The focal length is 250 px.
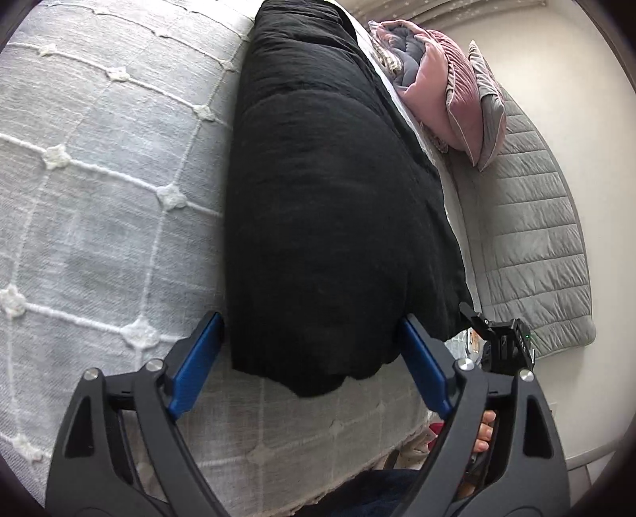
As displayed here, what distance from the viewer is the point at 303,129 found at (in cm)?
9.6

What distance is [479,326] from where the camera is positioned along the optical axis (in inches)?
8.18

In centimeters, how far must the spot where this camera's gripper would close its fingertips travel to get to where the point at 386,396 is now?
16.2

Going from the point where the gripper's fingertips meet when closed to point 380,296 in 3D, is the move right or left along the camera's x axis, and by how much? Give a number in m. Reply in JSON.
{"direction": "right", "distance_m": 0.028}

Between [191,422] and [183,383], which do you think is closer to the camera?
[183,383]

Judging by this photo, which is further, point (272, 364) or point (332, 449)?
point (332, 449)

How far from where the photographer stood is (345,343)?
8.0cm

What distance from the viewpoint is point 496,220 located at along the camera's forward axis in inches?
32.56

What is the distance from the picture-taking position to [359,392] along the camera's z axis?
0.598ft

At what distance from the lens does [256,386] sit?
0.118 meters

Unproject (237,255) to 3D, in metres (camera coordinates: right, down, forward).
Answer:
(-0.028, 0.002, 0.094)

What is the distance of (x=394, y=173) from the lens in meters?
0.106

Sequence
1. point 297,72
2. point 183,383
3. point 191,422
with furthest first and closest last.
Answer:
1. point 297,72
2. point 191,422
3. point 183,383

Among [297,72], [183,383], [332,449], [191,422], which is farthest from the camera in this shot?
[332,449]

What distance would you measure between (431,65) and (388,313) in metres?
0.982

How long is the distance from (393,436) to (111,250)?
1.013ft

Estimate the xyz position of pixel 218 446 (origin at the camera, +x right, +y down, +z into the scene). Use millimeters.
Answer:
(-46, 100, 90)

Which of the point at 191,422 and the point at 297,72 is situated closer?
the point at 191,422

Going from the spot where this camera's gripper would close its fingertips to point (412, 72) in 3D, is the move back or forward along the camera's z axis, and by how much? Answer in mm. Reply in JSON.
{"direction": "forward", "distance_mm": 541}

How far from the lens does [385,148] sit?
107 millimetres

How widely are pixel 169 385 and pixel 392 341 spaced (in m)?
0.091

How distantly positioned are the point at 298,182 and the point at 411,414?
321 millimetres

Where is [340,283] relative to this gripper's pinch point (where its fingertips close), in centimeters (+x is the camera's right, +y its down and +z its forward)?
(1.1, -2.4, -4.6)

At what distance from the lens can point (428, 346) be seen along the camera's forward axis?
82mm

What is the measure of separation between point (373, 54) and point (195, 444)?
3.530 feet

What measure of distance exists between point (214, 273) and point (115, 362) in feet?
0.223

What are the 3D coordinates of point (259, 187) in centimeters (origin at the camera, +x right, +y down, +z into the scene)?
(-1.9, -2.5, 9.4)
